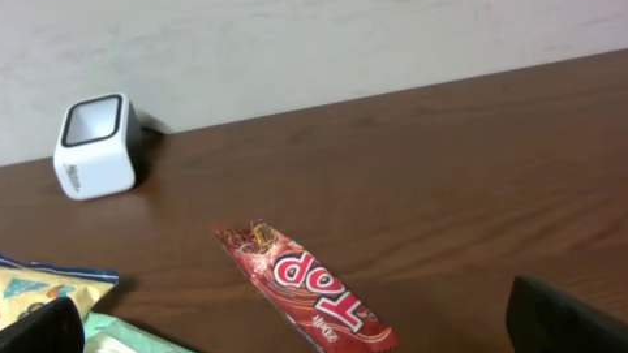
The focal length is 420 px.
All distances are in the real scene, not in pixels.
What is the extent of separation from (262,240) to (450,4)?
1.309 ft

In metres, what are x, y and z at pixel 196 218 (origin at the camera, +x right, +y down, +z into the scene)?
(-0.123, 0.043, 0.431)

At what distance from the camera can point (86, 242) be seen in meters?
0.42

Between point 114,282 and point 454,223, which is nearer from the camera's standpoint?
point 114,282

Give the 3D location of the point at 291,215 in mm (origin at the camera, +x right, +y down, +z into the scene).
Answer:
(-23, 38, 413)

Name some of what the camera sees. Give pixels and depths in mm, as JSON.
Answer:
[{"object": "scanner", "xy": [99, 147], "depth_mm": 458}, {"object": "tabletop", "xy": [494, 172], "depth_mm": 425}]

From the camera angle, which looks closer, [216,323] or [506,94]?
[216,323]

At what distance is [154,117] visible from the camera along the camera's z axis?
0.59m

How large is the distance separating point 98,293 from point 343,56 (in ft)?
1.35

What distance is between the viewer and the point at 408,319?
0.968ft

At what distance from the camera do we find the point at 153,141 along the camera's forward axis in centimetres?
60.9

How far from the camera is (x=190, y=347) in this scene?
298 mm

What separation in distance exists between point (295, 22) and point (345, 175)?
0.723 ft

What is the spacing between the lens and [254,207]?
432 millimetres

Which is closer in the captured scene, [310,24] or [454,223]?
[454,223]

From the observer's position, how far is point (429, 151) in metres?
0.47

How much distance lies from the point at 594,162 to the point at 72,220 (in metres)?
0.54

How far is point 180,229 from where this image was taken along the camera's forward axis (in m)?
0.42
